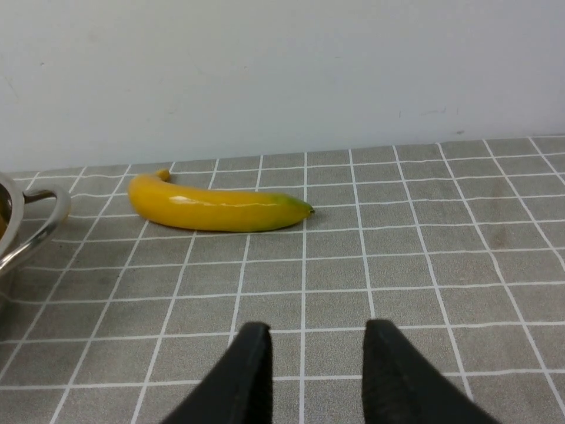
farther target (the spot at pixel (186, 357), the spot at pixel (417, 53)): spot at pixel (417, 53)
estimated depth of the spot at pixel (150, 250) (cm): 45.4
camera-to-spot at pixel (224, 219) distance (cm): 44.9
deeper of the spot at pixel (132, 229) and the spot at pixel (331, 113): spot at pixel (331, 113)
